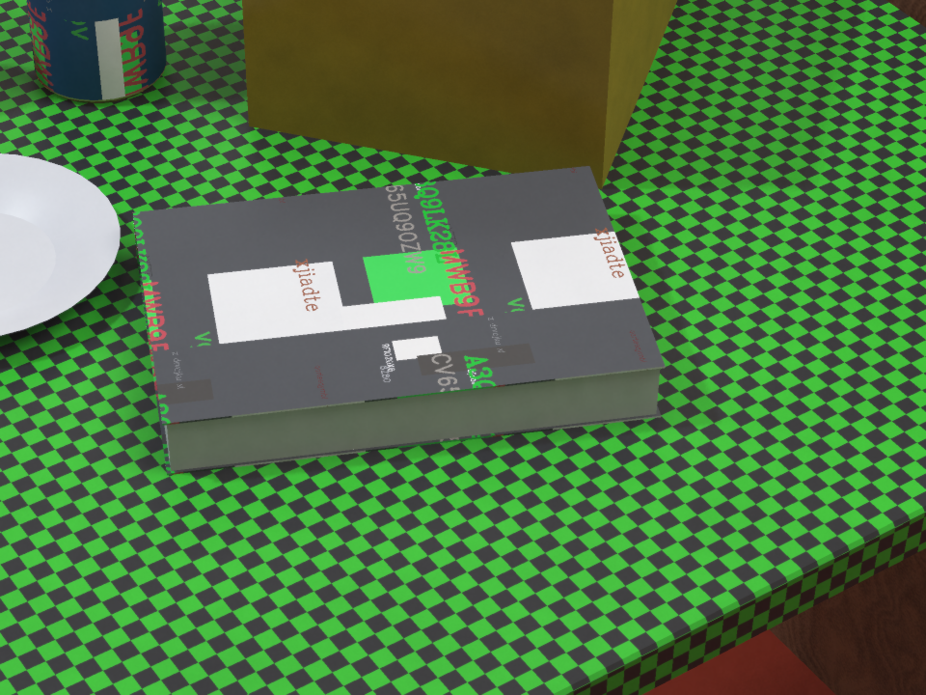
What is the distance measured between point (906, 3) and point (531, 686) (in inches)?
31.93

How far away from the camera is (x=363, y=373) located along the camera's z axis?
116.2 centimetres

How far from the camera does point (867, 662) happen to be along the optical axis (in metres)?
2.069

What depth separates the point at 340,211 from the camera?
1.256 meters

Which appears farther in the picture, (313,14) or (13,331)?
(313,14)

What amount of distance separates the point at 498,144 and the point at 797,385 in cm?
22.6

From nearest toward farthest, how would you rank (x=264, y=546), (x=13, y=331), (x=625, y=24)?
(x=264, y=546) < (x=13, y=331) < (x=625, y=24)

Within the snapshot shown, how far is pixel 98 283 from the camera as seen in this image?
123.4cm

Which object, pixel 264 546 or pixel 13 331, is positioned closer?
pixel 264 546

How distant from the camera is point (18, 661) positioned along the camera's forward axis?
1.065 m

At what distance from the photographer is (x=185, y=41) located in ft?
4.689

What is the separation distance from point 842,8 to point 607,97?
24.2 cm

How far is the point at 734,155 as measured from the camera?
1.351 m

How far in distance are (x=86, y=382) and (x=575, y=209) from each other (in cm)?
26.1

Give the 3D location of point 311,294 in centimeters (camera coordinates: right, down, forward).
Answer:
(-7.4, -2.6, 120.5)

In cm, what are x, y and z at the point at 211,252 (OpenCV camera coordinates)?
(-12.5, -4.7, 122.9)

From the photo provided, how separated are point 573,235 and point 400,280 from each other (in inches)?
3.69

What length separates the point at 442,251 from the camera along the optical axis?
1.232 meters

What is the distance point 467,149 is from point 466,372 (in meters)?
0.208

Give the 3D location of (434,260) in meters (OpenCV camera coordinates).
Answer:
(-0.014, -0.043, 1.227)

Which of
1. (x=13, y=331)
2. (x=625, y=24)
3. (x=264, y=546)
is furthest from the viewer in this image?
(x=625, y=24)

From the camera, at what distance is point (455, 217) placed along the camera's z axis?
4.112 feet
